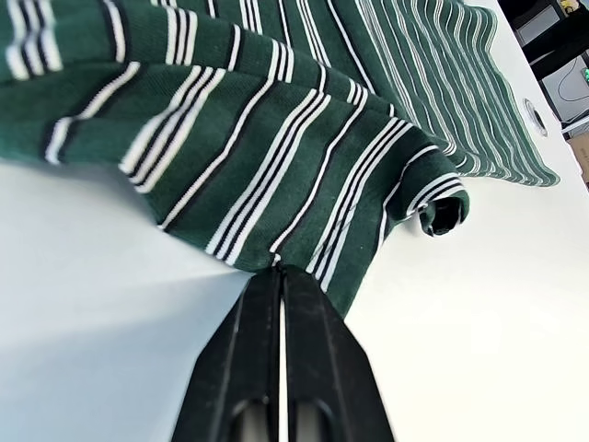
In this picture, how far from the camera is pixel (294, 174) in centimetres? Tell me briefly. Depth: 11.2 cm.
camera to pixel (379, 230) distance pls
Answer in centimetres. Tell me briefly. 13.4 cm from the camera.
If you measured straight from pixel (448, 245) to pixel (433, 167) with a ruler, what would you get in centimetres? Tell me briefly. Straight line: 6.7 cm.
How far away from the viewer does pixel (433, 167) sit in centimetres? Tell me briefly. Close to 13.2 cm.
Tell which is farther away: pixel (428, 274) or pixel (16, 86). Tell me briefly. My answer is pixel (428, 274).
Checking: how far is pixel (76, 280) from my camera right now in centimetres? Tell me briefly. Looks like 7.9 cm.
